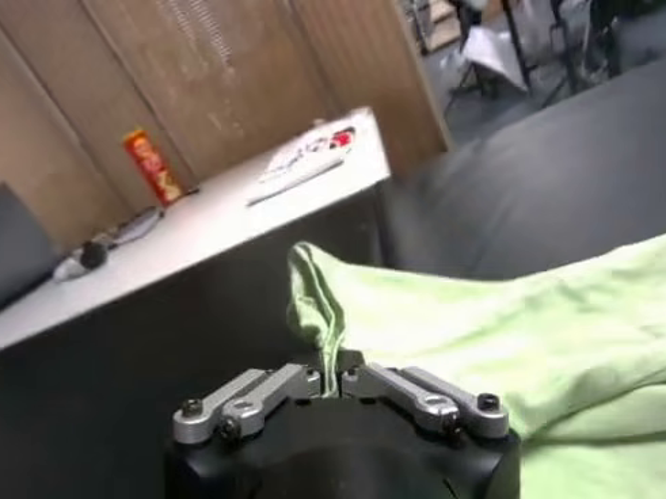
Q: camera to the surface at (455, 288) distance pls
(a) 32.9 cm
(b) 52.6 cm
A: (a)
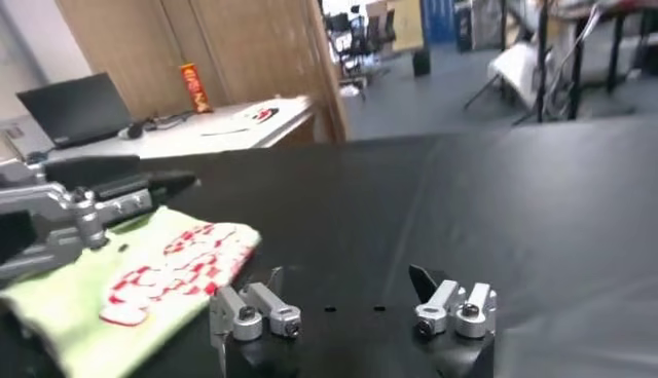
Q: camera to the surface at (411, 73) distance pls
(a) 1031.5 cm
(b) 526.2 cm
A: (b)
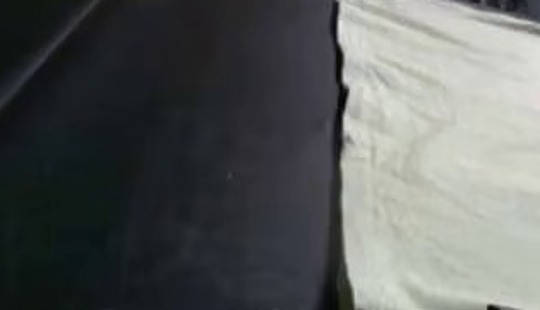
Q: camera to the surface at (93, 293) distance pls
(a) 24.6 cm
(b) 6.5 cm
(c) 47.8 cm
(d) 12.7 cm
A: (a)
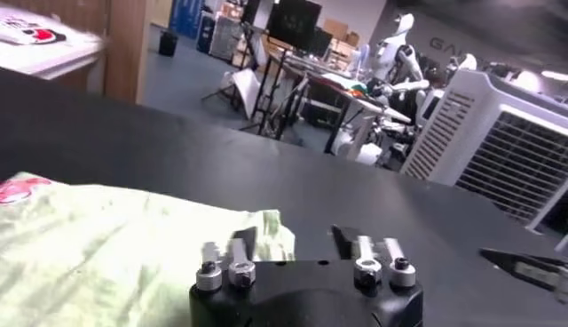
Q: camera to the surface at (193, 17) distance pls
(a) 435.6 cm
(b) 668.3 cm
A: (b)
